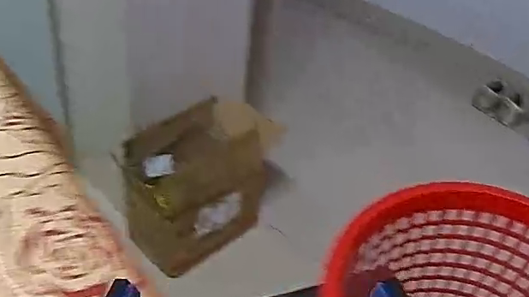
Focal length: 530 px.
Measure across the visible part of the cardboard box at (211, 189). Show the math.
Actual size: about 29.7 cm
Edge pixels: (165, 120), (241, 233)
Size in the image = sqrt((241 - 165)^2 + (233 - 120)^2) = 136 px
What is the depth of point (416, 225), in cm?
32.3
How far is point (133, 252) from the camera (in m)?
1.115
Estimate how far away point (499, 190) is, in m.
0.318
